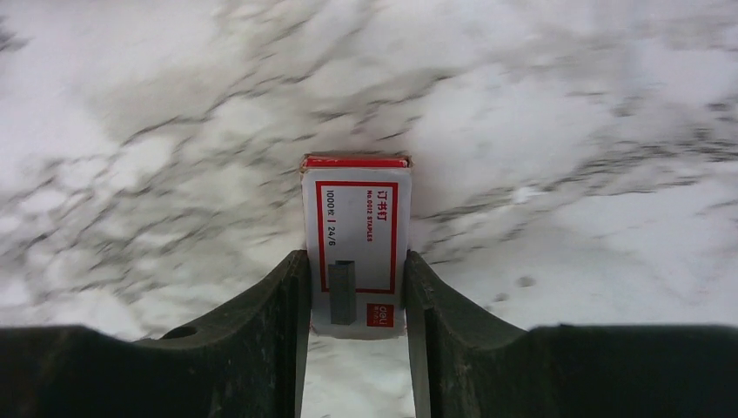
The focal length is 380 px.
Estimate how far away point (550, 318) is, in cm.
15.6
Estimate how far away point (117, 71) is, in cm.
13.5
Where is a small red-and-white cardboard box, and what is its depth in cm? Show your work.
Position in the image: (354, 183)
Opposite edges: (306, 246), (407, 246)
Apparent size = 407 - 306 = 101 px
Physical size: about 3.6 cm
Depth = focal length * physical size / apparent size = 380 * 3.6 / 101 = 13.5 cm
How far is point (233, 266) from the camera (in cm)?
16.0
